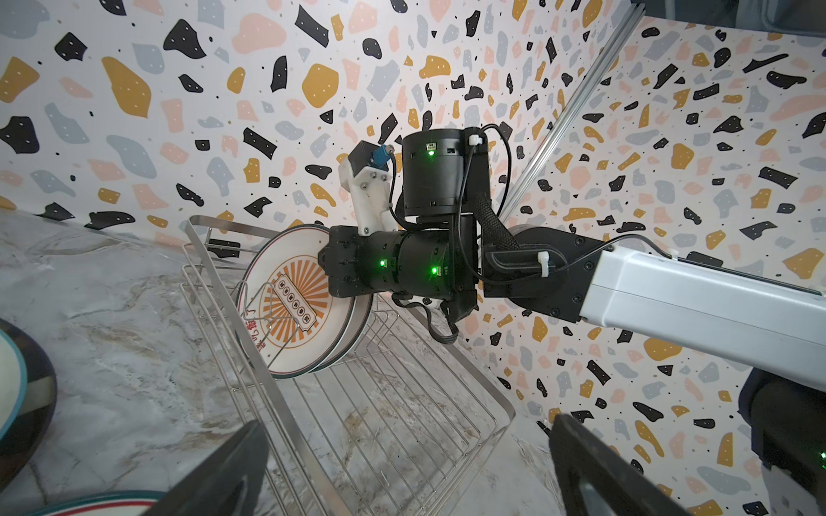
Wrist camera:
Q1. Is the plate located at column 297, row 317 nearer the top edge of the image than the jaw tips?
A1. Yes.

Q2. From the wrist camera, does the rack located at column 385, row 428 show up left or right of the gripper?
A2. Should be left.

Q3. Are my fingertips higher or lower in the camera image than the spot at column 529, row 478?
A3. The fingertips are higher in the camera image.

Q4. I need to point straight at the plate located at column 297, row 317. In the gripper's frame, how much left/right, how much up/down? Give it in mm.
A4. Move 135 mm left and 122 mm down.

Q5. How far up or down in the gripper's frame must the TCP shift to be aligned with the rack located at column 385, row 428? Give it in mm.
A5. You'd move 278 mm down.

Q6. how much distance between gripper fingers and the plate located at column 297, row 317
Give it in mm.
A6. The gap is 301 mm.

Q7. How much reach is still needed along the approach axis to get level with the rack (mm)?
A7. Close to 210 mm.

